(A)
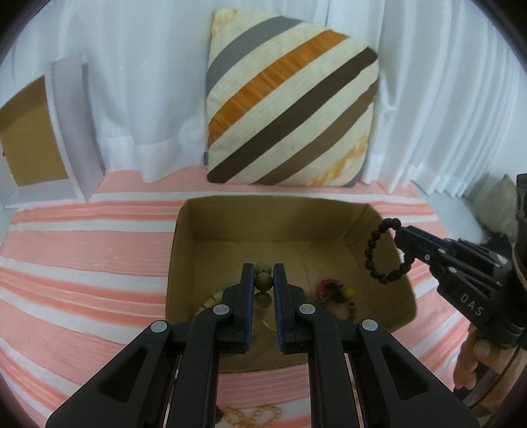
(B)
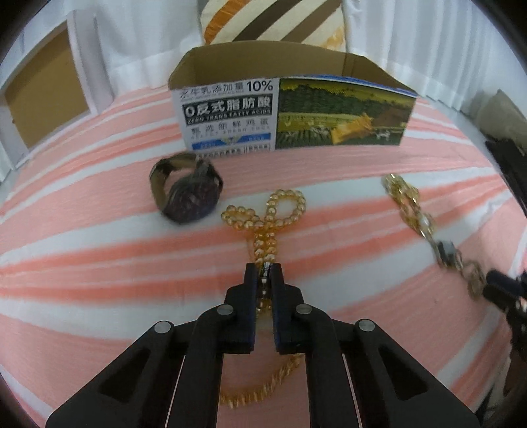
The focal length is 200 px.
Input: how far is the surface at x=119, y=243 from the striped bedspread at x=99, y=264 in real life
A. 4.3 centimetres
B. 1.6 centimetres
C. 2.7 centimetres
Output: C
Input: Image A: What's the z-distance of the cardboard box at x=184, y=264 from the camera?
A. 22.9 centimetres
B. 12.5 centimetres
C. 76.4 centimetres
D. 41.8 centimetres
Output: A
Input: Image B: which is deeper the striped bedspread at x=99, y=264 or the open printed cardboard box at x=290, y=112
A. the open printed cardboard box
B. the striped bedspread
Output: A
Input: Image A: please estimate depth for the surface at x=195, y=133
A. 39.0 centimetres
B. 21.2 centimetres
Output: A
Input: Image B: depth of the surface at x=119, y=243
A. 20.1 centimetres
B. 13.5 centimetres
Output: B
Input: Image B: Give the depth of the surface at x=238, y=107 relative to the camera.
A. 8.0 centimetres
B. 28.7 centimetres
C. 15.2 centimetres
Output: C
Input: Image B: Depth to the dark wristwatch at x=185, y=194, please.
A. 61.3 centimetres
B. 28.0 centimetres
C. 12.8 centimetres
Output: C
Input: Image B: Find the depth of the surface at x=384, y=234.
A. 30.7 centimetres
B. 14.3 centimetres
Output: B
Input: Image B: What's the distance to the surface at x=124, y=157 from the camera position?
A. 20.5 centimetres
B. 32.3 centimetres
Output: A
